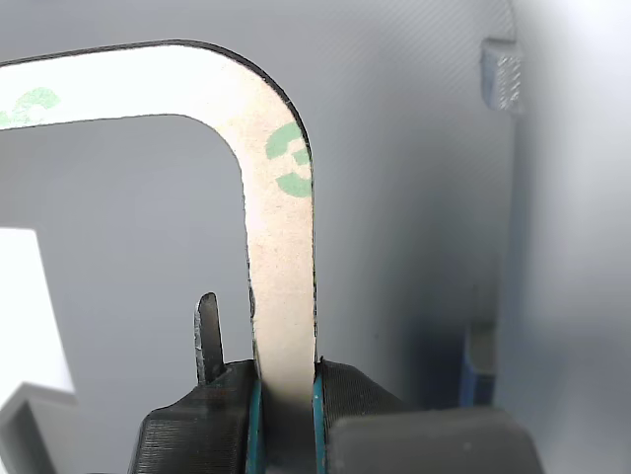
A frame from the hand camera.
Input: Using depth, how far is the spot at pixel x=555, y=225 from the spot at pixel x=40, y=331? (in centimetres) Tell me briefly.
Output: Estimated: 16.7 cm.
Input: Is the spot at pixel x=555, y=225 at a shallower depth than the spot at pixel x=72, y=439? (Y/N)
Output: Y
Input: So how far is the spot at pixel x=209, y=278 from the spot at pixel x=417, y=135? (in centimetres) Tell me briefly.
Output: ~7.1 cm
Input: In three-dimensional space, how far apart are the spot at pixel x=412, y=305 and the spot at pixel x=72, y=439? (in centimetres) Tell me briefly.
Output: Best guess: 14.3 cm.
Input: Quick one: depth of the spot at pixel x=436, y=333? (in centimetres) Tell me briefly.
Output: Depth: 18.4 cm.
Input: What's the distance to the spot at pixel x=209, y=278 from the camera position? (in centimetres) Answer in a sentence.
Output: The depth is 18.9 cm.
